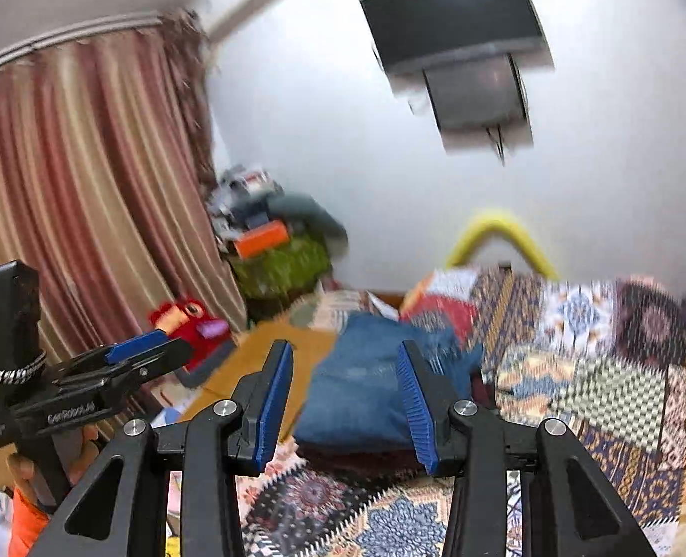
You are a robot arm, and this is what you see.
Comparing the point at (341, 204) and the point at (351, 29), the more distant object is the point at (341, 204).
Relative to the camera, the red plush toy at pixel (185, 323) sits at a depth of one hundred seven centimetres.
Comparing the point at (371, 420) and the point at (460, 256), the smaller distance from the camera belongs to the point at (371, 420).
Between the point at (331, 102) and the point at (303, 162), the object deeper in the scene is the point at (303, 162).
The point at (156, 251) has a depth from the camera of one hundred fifty-four centimetres.
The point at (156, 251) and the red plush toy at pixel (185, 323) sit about seventy-four centimetres from each other.
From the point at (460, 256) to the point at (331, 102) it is one hundred five centimetres.
